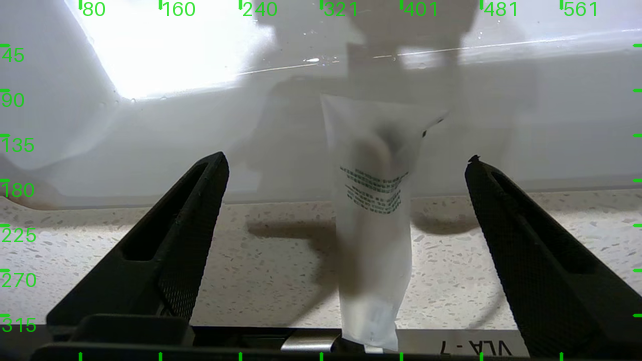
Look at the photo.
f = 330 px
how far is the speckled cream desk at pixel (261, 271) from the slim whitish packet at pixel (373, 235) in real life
About 88mm
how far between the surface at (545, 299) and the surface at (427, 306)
About 143mm
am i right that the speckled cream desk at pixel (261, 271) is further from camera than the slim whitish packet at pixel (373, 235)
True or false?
True
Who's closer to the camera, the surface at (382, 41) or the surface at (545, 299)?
The surface at (545, 299)
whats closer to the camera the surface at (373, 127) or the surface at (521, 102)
The surface at (373, 127)
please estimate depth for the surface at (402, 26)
About 207mm
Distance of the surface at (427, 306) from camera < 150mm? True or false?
False
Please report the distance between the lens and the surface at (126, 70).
About 230mm
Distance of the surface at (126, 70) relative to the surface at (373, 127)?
About 211mm
